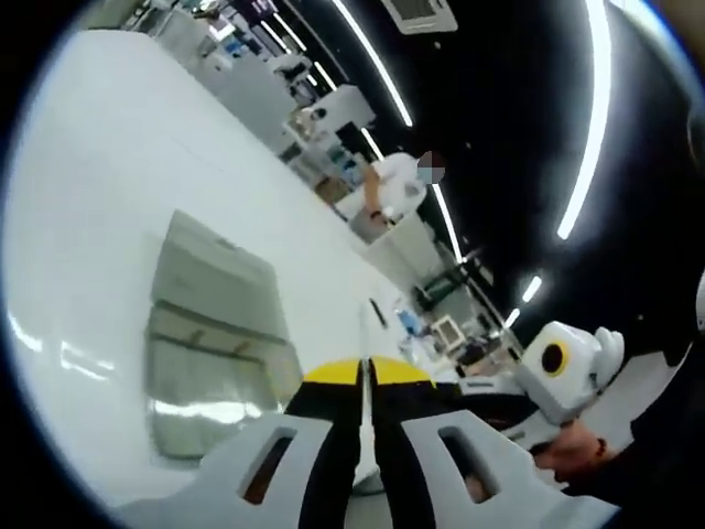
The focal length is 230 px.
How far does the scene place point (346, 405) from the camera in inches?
2.67

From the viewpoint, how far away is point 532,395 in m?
0.13

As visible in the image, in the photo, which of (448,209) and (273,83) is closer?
(273,83)

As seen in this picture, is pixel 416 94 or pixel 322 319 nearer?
pixel 322 319

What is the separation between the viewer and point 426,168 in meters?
1.57

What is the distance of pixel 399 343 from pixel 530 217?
128.25 inches

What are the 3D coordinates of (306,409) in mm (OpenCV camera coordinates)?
(-18, 50, 64)

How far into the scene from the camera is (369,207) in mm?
1478

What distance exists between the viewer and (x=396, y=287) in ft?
5.28

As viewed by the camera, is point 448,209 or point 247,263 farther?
point 448,209

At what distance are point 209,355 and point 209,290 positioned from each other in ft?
0.22

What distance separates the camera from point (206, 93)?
61.4 centimetres

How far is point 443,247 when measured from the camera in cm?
538.4

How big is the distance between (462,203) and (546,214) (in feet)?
7.30

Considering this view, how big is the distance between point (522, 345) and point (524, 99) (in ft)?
15.38

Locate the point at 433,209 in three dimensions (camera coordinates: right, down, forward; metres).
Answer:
(1.562, -1.038, 4.956)

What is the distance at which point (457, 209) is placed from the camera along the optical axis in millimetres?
4707

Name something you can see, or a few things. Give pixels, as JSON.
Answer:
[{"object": "clear dual guide fixture", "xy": [209, 331]}, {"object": "divider", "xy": [367, 417]}]
